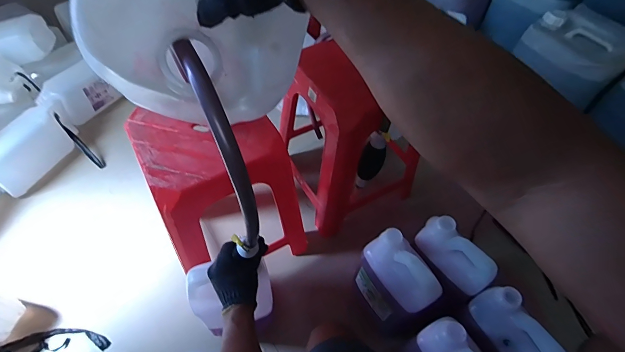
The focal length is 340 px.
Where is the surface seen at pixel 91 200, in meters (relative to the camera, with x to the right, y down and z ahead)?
(-0.764, 0.084, 1.132)

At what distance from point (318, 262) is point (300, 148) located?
418mm

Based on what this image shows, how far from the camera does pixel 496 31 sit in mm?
1449

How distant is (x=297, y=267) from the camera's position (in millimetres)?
1022

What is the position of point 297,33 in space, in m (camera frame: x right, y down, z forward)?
(-0.017, -0.147, 0.358)

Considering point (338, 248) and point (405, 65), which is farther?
point (338, 248)

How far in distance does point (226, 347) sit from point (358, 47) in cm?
45.5

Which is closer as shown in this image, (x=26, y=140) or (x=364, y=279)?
(x=364, y=279)

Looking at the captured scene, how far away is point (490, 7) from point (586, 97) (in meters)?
0.590

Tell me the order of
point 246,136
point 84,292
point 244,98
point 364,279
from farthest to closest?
point 84,292
point 364,279
point 246,136
point 244,98

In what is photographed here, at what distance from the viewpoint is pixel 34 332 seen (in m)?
0.888

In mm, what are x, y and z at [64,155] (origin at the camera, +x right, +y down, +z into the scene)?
(-926, -76, 1221)

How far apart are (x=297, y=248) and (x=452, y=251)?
1.435ft

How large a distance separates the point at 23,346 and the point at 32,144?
64.3 cm

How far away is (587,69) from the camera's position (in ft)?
3.374

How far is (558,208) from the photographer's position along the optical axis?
22.2 centimetres

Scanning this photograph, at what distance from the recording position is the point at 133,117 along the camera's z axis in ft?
2.391

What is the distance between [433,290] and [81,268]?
0.980 metres

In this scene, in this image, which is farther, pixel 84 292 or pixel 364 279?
pixel 84 292

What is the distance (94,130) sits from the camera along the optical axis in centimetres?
136.3

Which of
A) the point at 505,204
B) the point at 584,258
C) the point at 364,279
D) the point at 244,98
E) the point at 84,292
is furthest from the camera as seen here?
the point at 84,292

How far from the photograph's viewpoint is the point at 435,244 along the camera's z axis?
31.07 inches

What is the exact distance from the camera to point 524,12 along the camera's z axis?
4.491 feet
